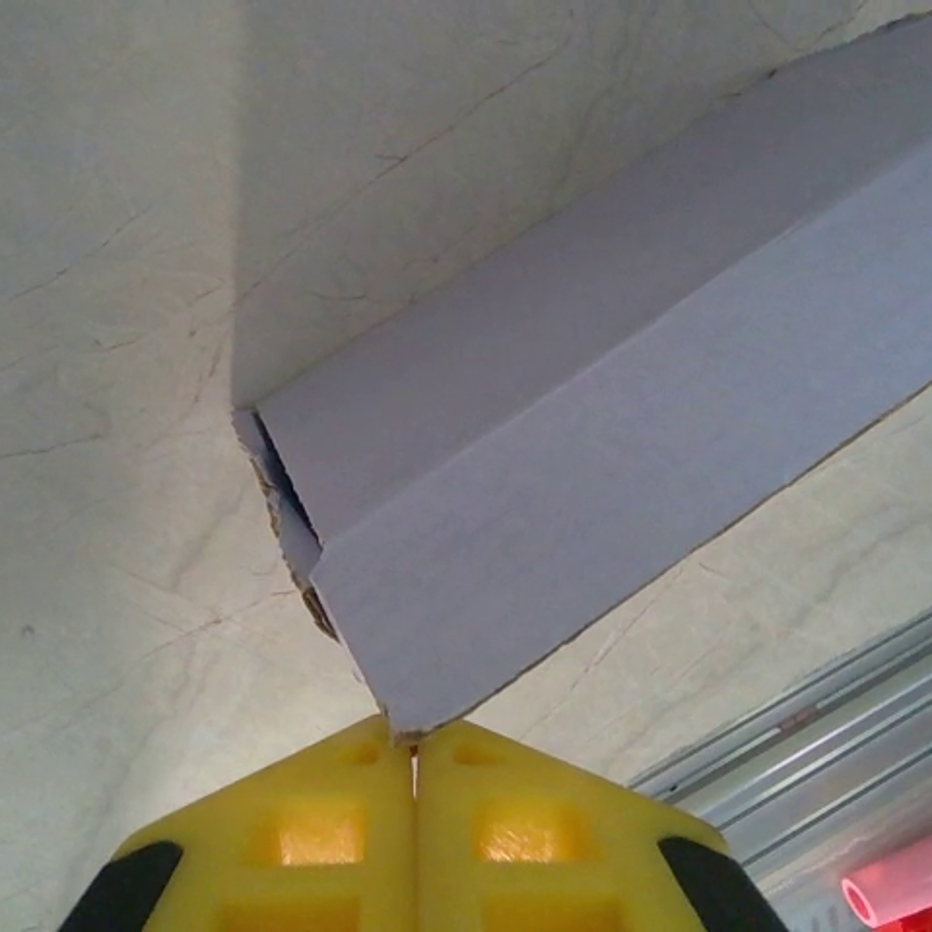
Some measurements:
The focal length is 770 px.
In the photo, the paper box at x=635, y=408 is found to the right of the gripper.
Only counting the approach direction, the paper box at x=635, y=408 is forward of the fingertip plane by 17 millimeters.
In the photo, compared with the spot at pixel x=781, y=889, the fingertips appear higher.
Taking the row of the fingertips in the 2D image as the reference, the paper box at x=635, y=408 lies above it.
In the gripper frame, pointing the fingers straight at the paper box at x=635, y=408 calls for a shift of 26 millimeters to the right and 39 millimeters up.
